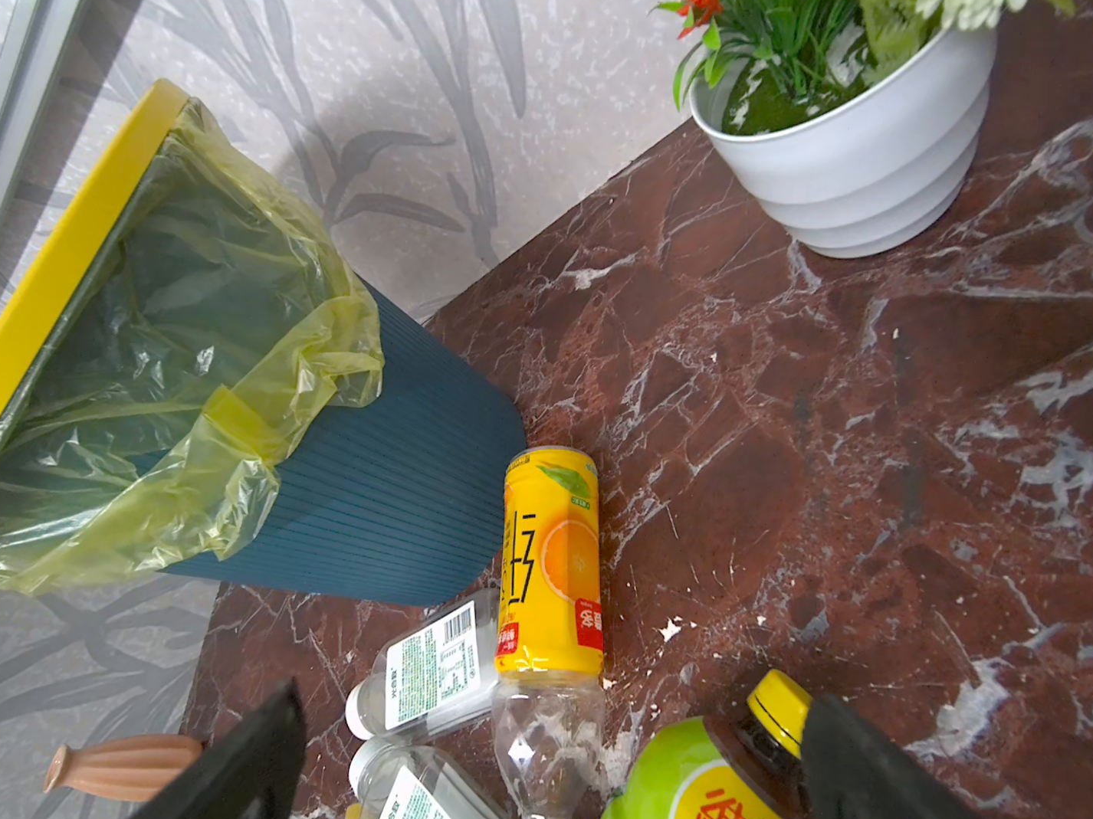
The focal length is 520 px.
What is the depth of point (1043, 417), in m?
0.224
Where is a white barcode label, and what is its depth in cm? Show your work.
Location: (434, 672)
Opposite edges: (413, 634), (446, 701)
Size in the image = √((446 - 413)² + (701 - 634)²) = 75 px
Actual size ≈ 5.2 cm
Depth = focal length × actual size / size in the image = 520 × 5.2 / 75 = 36.1 cm
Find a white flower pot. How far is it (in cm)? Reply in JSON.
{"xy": [853, 177], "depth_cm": 24.2}
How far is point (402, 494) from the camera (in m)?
0.334
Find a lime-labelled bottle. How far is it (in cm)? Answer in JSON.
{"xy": [705, 812], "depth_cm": 19.4}
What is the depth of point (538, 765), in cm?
27.8
